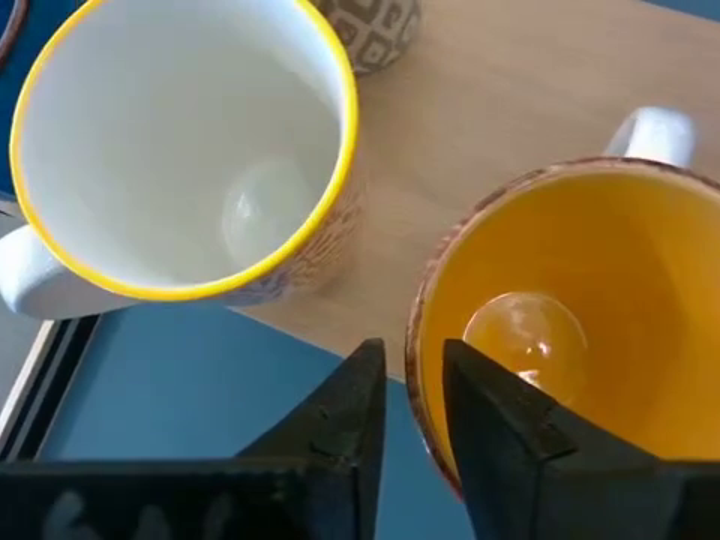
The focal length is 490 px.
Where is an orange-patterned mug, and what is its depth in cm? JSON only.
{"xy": [183, 140], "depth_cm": 14.8}
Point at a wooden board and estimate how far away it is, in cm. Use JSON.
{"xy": [521, 77], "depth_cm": 21.3}
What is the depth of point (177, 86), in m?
0.14
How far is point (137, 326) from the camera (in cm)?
37.2
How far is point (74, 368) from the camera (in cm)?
37.2
